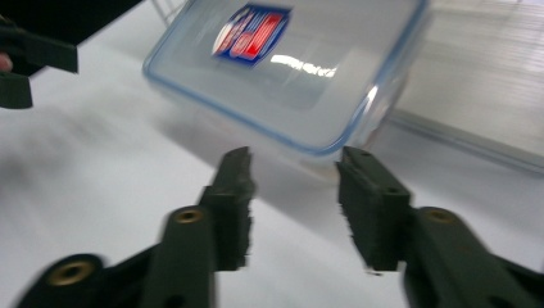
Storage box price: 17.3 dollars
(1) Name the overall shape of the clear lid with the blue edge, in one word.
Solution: Rectangular
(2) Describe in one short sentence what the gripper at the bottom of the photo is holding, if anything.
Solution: The gripper isn't holding anything.
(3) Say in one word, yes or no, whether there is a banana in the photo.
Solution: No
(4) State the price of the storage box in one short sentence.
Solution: The storage box costs 17.3 dollars.
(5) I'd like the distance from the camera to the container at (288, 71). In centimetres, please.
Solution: approx. 18 cm
